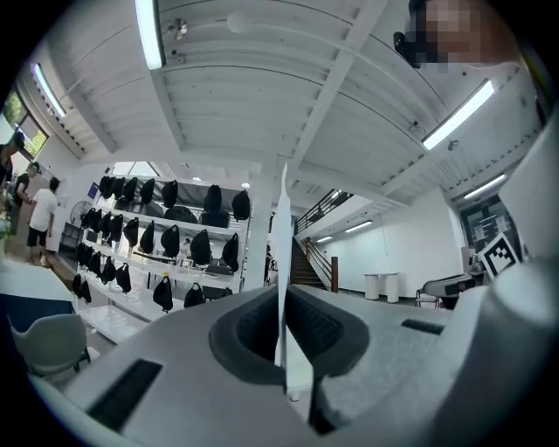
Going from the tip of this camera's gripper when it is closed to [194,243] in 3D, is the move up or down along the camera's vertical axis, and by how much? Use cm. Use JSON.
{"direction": "down", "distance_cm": 10.3}

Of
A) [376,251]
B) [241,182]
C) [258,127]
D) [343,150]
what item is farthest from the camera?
[241,182]

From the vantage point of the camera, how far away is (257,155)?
1.869 meters

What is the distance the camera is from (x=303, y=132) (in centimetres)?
152.9

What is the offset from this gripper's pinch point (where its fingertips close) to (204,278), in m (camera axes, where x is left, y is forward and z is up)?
(0.582, 0.743, -0.376)

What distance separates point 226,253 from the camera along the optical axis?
2.957 feet

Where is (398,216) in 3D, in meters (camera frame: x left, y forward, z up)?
(-3.221, 2.924, 0.148)

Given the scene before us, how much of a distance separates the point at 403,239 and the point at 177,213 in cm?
456.3

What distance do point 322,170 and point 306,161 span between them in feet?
1.070

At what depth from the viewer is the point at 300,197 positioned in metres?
7.327

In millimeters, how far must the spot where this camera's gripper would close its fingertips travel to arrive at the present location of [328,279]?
4279

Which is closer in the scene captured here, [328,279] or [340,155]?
[340,155]

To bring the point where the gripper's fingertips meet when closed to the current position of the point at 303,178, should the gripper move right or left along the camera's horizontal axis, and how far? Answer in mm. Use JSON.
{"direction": "right", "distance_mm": 349}

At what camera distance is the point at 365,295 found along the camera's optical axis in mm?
3044

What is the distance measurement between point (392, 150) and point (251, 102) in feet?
6.924

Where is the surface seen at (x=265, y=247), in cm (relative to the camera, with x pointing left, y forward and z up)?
(18.4, 149.8, -30.3)

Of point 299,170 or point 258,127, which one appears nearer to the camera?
point 258,127

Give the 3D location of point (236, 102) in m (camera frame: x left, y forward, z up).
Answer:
(0.531, 1.175, 1.390)

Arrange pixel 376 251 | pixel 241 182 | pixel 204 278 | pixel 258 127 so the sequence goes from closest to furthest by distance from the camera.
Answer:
pixel 204 278 → pixel 258 127 → pixel 376 251 → pixel 241 182

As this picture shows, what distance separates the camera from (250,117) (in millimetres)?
1375

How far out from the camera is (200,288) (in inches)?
31.97

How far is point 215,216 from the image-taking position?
120.1 cm

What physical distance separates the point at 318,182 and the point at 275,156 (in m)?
0.835

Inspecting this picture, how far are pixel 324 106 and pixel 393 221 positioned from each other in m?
3.582

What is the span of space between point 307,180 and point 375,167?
1258mm

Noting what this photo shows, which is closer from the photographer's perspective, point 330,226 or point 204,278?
point 204,278

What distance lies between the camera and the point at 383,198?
2.378 m
